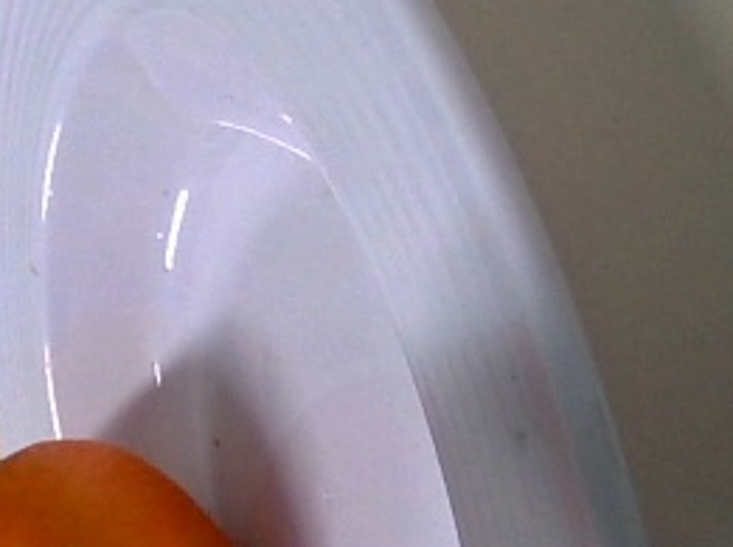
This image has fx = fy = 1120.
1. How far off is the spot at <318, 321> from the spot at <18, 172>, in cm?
around 9.0 cm
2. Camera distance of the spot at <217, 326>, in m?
around 0.196 m
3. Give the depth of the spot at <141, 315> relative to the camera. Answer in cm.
around 21.6 cm
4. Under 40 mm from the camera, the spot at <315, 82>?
no
